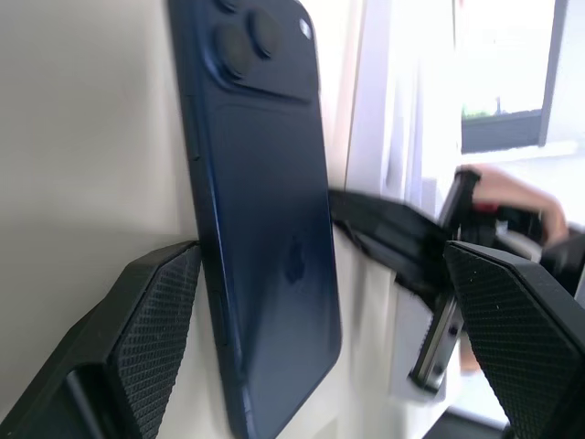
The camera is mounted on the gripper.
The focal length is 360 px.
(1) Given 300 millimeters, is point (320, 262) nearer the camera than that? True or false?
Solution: True.
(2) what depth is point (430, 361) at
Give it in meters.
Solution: 0.162 meters.
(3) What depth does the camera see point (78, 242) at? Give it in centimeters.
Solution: 7.4 centimeters.
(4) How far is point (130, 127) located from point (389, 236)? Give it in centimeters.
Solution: 11.5 centimeters.
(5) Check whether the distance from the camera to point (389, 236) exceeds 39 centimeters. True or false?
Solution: False.
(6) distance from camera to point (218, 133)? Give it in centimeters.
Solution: 9.6 centimeters.
